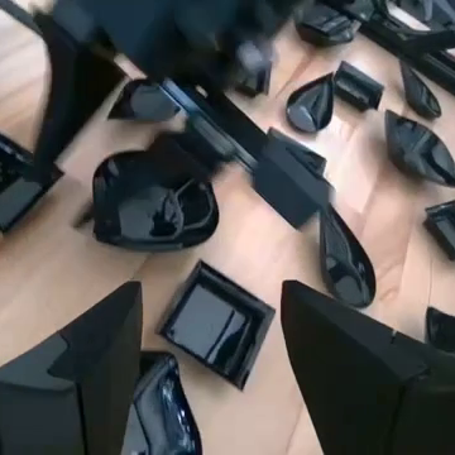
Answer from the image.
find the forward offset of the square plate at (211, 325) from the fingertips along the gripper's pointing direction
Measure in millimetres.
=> 132
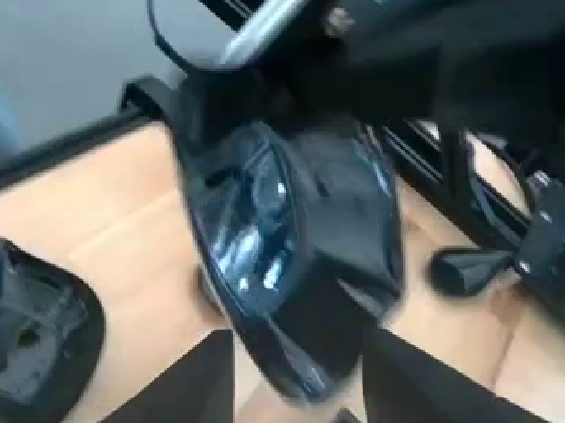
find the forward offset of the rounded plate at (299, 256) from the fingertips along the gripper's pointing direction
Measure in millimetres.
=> 22
